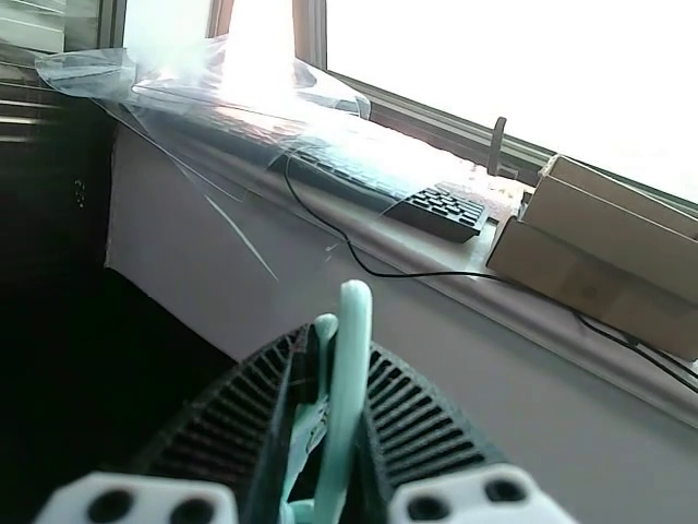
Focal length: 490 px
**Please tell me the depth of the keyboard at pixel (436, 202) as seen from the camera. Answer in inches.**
Looks like 19.6 in.

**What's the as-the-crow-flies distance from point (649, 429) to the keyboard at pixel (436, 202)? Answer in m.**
Around 0.265 m.

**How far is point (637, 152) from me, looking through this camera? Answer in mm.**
772 mm, roughly.

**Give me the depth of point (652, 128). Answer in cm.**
Point (652, 128) sits about 75.2 cm away.

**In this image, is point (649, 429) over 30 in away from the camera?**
no

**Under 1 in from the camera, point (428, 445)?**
no

